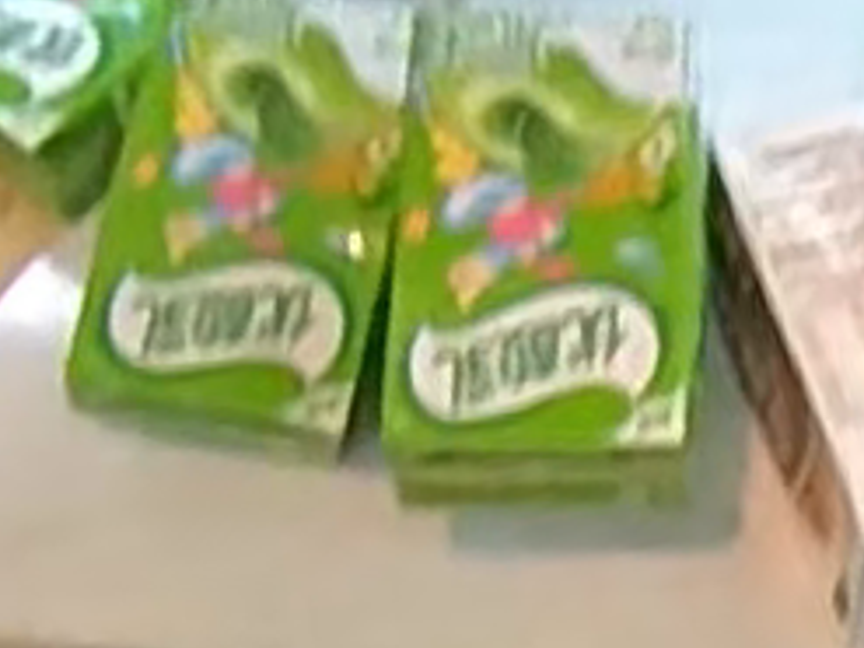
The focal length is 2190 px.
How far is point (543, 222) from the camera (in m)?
0.465
